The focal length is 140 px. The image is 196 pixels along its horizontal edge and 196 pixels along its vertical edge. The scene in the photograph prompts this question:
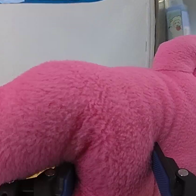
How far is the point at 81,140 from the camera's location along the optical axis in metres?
0.08

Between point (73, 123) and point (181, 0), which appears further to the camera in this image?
point (181, 0)

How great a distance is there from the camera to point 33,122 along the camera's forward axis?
7.3 centimetres

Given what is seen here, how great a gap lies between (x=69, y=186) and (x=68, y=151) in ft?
0.07

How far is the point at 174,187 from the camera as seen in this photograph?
0.185 ft

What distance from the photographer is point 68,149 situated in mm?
83

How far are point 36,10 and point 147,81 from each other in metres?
0.73

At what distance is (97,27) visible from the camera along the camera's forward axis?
2.405 ft

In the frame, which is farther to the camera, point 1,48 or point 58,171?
point 1,48

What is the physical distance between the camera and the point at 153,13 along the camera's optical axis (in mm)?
821

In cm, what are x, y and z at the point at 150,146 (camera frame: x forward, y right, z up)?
(9.1, 3.6, -3.4)

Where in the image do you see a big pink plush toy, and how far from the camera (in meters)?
(81,120), 0.083 meters

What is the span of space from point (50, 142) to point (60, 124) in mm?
12

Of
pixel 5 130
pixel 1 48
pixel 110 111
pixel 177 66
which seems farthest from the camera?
pixel 1 48

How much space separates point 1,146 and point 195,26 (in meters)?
0.95

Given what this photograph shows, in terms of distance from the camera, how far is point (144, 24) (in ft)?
2.73

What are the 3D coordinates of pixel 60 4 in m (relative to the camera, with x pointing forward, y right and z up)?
(0.612, -0.215, 0.494)

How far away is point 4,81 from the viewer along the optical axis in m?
0.63
